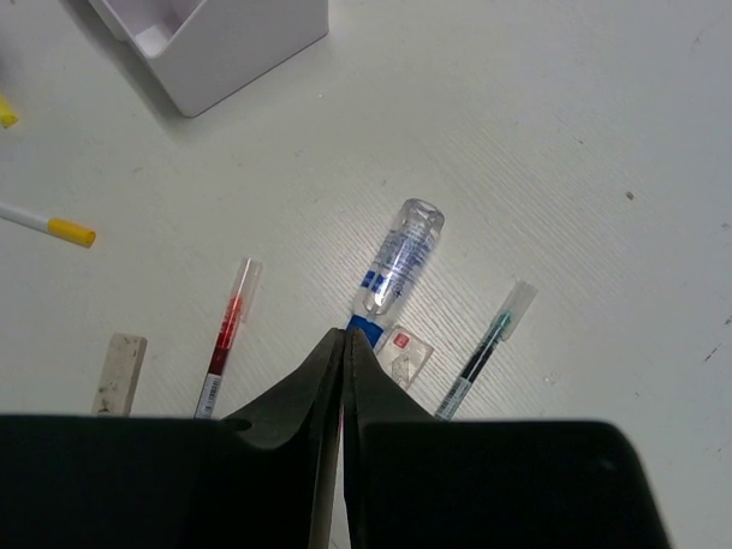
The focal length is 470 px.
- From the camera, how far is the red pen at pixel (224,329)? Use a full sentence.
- In camera coordinates, the red pen at pixel (224,329) has a depth of 0.321 meters.
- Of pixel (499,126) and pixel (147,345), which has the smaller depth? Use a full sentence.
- Out of pixel (499,126) and pixel (147,345), closest to the camera is pixel (147,345).
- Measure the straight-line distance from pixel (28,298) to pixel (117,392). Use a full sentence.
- As the crow flies, pixel (28,298) to pixel (117,392) is 0.102 meters.
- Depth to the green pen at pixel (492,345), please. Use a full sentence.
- The depth of the green pen at pixel (492,345) is 0.321 meters.
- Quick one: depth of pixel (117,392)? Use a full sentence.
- The camera is separated from pixel (117,392) by 0.303 meters.
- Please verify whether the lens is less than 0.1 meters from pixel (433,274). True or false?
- false
